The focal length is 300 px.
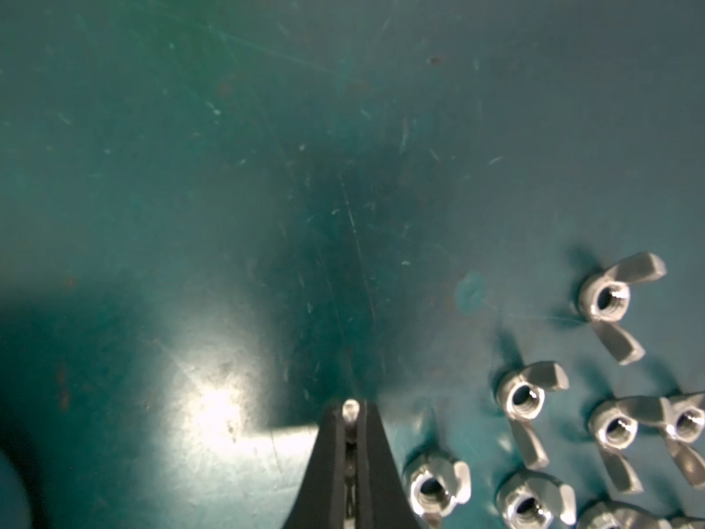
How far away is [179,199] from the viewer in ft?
0.30

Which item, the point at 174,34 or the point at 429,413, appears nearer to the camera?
the point at 174,34

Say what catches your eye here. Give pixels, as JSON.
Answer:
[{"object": "silver metal wing nut", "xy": [349, 407]}]

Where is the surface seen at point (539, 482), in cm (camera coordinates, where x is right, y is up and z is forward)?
(6.8, -7.4, 11.5)

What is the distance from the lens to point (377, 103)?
97 mm

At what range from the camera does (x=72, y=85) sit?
0.08 m

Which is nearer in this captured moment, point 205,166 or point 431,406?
point 205,166

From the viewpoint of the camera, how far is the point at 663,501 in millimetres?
136

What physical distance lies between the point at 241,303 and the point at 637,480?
0.507 feet

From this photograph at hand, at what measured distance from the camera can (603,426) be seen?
0.400 feet

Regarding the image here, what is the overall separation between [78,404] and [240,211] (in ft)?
0.27

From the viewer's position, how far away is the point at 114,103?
86 mm

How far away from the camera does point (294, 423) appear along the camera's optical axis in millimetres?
105

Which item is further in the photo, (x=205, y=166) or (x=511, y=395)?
(x=511, y=395)

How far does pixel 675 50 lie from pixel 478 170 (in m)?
0.08

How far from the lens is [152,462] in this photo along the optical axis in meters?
0.10

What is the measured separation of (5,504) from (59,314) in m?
0.05

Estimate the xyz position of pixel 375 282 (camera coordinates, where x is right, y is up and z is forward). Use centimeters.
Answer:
(0.7, -0.6, 10.4)
